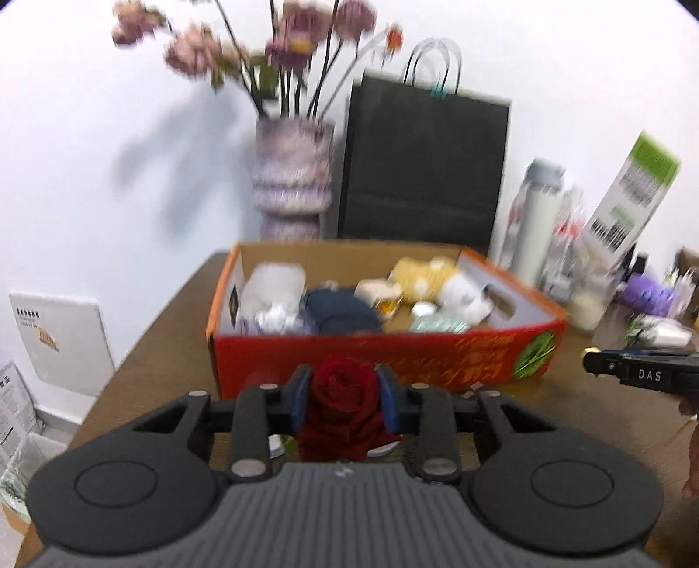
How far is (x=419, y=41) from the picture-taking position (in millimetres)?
464

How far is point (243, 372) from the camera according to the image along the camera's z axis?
209mm

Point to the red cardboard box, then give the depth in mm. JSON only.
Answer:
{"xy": [393, 354], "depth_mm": 228}

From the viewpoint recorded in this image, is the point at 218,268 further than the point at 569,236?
No

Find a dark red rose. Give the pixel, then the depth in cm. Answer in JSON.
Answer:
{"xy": [345, 389], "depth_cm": 13.0}

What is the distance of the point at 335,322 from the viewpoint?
290mm

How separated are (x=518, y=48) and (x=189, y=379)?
2.605 feet

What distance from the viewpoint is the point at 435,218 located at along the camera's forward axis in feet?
1.633

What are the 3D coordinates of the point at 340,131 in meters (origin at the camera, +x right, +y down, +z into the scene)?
(-0.009, -0.287, 0.535)

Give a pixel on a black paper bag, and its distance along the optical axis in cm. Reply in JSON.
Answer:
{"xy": [420, 165], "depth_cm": 46.6}

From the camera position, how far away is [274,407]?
96 mm

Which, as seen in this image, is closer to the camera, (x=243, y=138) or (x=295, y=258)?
(x=295, y=258)

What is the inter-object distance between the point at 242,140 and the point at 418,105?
31.5 centimetres

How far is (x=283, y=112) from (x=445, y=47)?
352 mm

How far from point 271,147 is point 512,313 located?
0.392m

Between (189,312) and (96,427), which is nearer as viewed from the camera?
(96,427)

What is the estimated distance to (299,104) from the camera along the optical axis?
0.406 m

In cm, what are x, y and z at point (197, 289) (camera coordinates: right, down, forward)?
(-20.3, -0.3, 41.6)

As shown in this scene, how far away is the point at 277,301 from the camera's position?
1.091 feet

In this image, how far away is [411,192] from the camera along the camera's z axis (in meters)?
0.482
